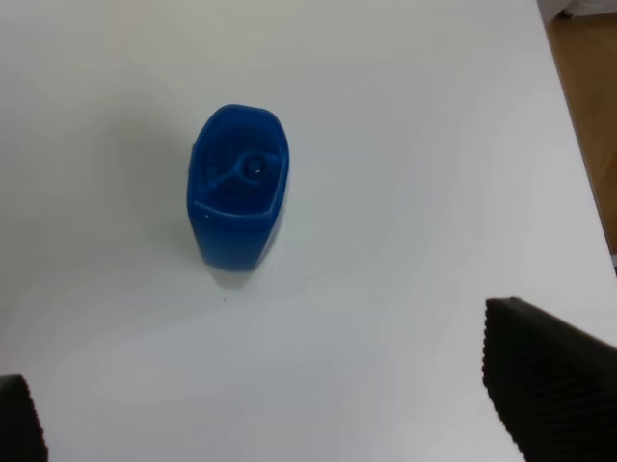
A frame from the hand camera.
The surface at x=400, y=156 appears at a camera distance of 33.4 cm.
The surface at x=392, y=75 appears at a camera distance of 34.4 cm.
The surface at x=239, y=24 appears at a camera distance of 34.1 cm.
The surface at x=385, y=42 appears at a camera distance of 34.8 cm.
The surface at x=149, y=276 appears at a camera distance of 30.4 cm.
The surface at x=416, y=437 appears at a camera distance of 29.7 cm.
